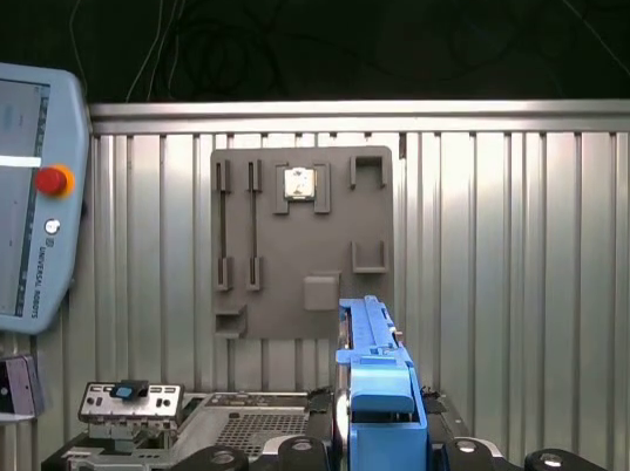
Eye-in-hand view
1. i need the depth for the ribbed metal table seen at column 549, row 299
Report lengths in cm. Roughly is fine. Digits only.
52
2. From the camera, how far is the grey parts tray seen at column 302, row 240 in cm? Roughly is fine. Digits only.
53
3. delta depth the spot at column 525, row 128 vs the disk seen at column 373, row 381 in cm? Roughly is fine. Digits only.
38
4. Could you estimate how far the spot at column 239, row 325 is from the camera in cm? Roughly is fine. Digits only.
52
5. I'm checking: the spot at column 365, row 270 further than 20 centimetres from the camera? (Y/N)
Y.
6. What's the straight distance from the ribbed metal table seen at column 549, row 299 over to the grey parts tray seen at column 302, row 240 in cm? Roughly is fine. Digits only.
29
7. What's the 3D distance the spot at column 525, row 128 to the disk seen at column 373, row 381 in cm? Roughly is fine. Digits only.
47
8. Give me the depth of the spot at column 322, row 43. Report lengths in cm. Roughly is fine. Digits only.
135
